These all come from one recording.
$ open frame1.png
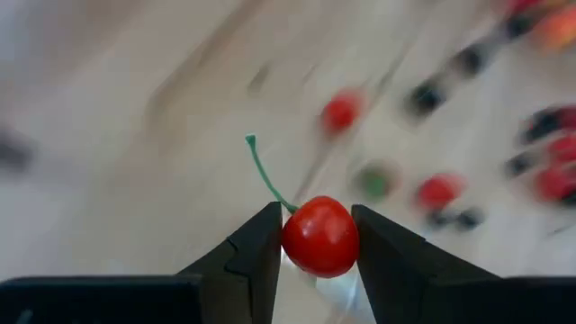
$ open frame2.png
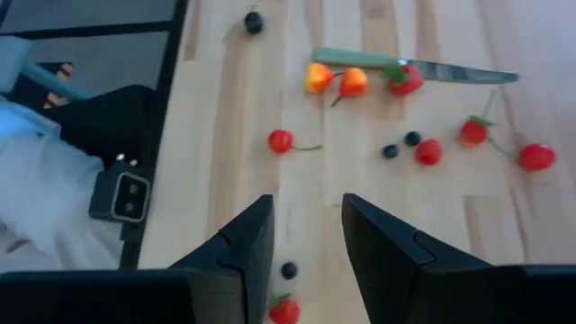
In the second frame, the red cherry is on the right.
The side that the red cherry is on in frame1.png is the right.
